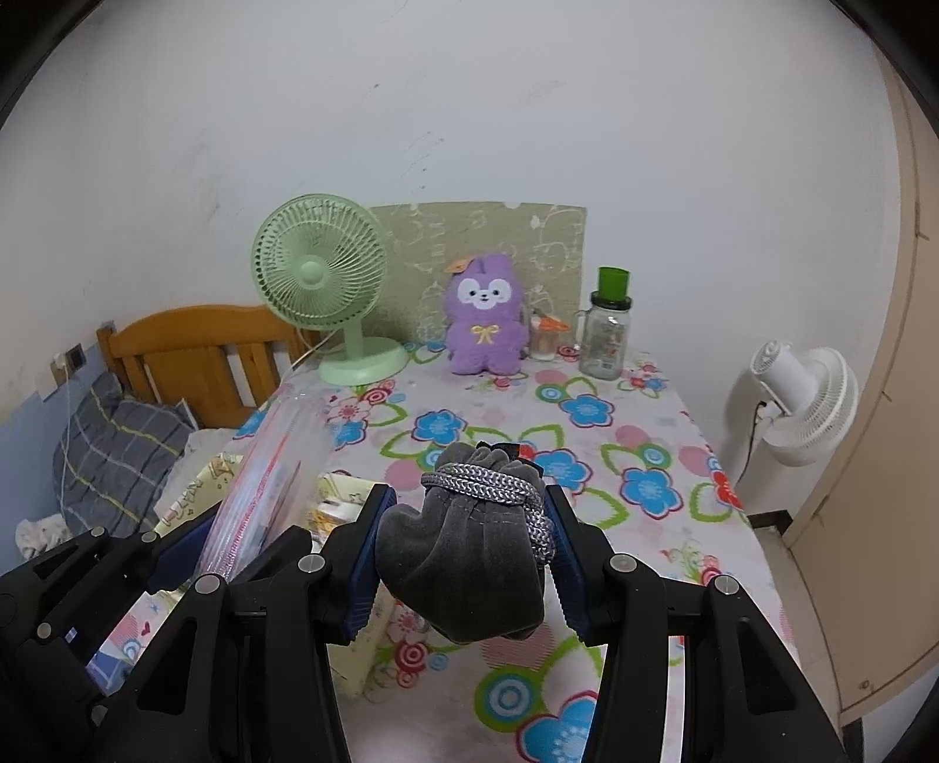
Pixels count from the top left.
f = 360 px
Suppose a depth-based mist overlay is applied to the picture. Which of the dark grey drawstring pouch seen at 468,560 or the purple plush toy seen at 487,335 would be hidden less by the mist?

the dark grey drawstring pouch

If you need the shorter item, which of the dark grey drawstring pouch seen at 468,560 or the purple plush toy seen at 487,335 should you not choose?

the purple plush toy

